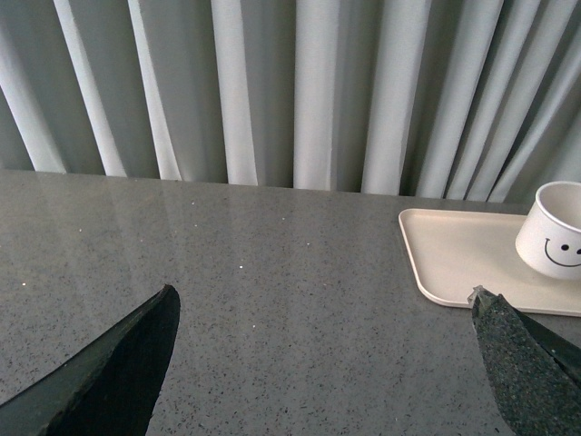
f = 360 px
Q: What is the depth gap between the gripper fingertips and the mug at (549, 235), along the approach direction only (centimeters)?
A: 26.0 cm.
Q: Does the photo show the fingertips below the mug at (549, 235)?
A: Yes.
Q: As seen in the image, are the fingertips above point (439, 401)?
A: Yes.
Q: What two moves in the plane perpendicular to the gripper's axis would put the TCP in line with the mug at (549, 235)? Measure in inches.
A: Right by 11.0 in, then down by 5.6 in.
